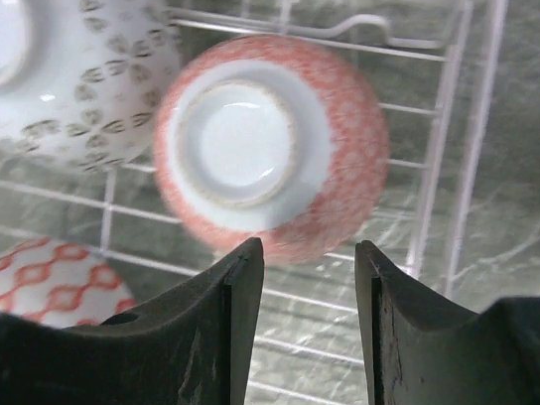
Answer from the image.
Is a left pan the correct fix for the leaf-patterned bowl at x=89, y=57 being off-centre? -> yes
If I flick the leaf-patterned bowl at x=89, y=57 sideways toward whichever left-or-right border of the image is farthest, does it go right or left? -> right
